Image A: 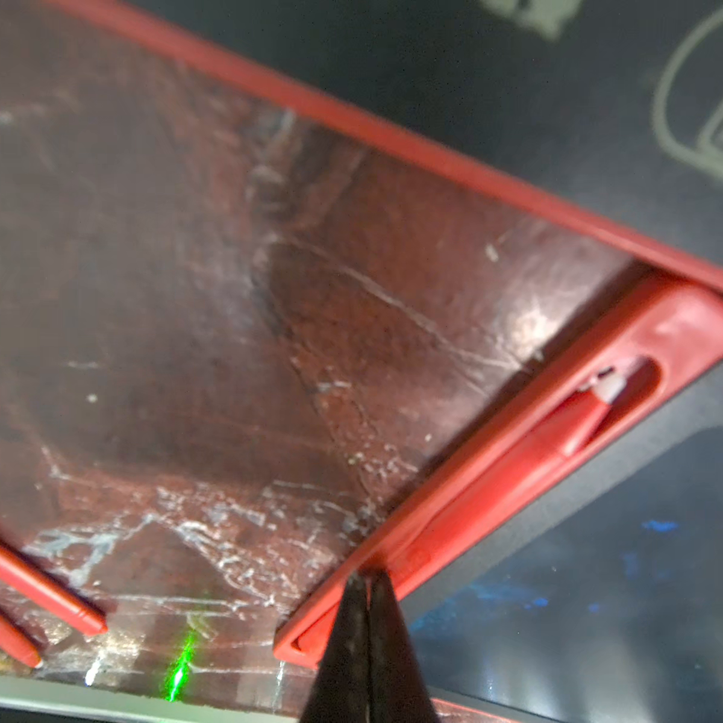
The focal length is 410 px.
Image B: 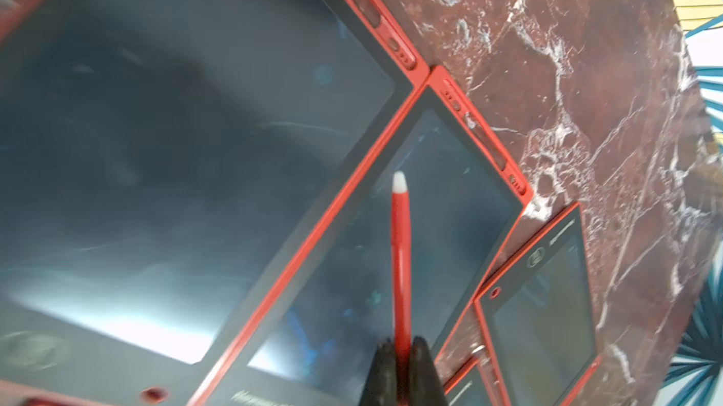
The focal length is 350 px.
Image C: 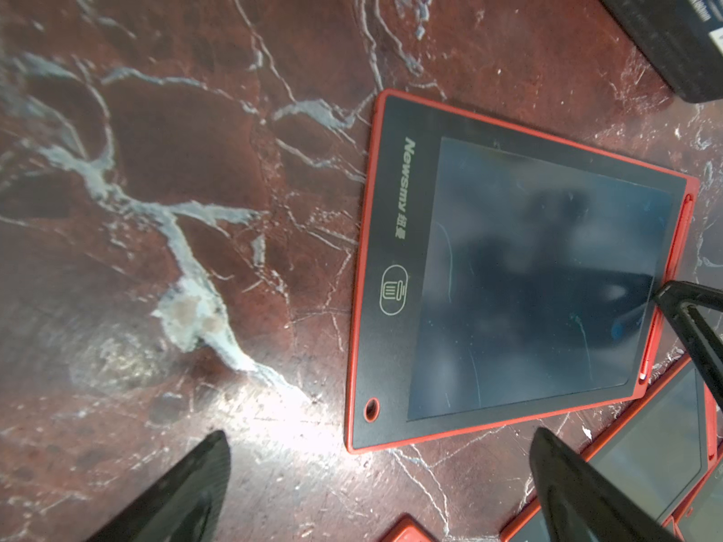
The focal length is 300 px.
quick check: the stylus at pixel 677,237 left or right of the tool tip Easy: right.
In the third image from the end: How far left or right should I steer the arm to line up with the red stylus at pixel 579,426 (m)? For the red stylus at pixel 579,426: 0.034 meters right.
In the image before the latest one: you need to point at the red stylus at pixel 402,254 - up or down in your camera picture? Looks like up.
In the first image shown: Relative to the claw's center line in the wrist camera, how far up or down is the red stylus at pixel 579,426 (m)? Looks like 0.050 meters up.
